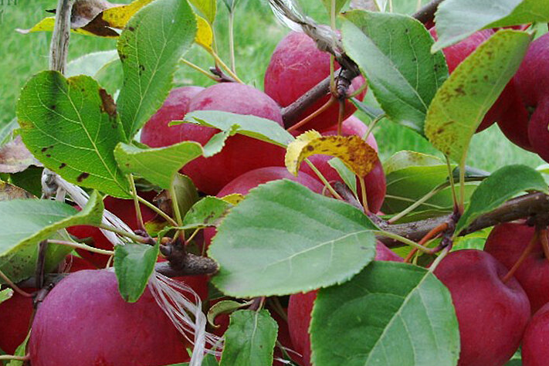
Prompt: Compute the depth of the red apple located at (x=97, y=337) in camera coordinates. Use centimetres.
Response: 50 centimetres or so.

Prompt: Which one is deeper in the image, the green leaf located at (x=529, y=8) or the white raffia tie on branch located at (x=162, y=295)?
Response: The farther one is the white raffia tie on branch.

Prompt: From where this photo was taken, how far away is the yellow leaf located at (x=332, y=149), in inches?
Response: Estimated at 20 inches.

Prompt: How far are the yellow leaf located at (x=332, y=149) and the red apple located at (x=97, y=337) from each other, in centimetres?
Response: 12 centimetres

